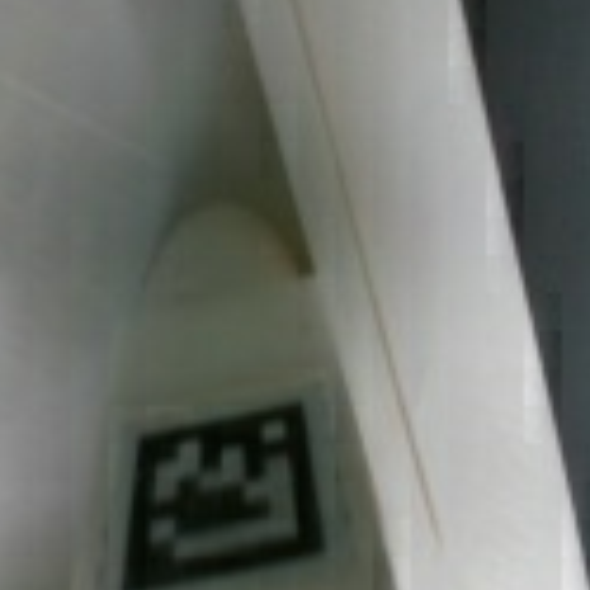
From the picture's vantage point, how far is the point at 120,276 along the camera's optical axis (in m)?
0.137

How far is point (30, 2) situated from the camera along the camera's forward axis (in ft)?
0.414

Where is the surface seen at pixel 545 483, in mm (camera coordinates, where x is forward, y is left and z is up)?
(125, -40, -17)

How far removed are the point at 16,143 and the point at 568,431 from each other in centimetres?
11.3

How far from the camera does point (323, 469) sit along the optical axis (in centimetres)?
8.3

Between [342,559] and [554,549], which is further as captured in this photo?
[554,549]

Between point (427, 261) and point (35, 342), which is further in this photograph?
point (35, 342)

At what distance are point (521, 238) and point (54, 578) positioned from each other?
99 mm

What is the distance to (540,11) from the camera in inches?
5.52

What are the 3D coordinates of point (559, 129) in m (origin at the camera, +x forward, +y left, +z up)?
(0.145, -0.049, 0.017)

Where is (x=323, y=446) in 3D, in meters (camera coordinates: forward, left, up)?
(0.086, -0.003, -0.010)

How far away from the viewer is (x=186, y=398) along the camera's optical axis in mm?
85

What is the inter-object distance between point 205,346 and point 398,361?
3.6 centimetres

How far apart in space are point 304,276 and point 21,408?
59 millimetres

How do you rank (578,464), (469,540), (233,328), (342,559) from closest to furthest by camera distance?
(342,559), (233,328), (469,540), (578,464)

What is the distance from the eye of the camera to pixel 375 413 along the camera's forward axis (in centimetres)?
11.8

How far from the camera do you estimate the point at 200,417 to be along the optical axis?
0.083 m

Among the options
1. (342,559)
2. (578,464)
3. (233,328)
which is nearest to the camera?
(342,559)

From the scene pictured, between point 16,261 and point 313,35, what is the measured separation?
63 millimetres

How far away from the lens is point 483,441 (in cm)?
12.2

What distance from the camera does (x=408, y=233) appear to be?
0.372 ft

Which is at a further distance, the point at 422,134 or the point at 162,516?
the point at 422,134

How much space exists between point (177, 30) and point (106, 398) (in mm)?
42
